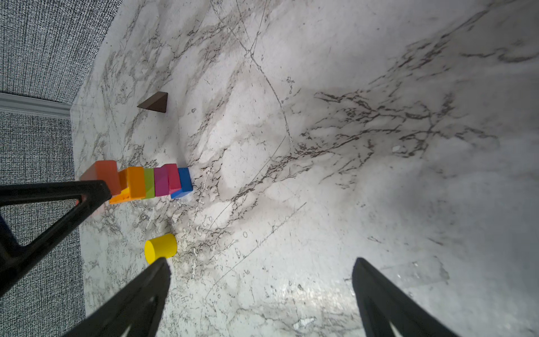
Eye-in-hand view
The dark brown block seen at (x=156, y=103) would end up on which side, left or right, if the picture were turned through 180°?
right
If objects were handed over in order from the top of the image to the bottom, which of the orange block seen at (x=132, y=176) or the dark brown block seen at (x=156, y=103) would be handed over first?
the dark brown block
If you set aside whichever of the dark brown block seen at (x=156, y=103) and the orange block seen at (x=132, y=176) is farther from the camera, is the orange block seen at (x=132, y=176) what remains?
yes
To drag a selection box from the center of the dark brown block seen at (x=156, y=103) to the center of the orange block seen at (x=132, y=176) in top-origin pixel coordinates, would the y displacement be positive or negative?
positive
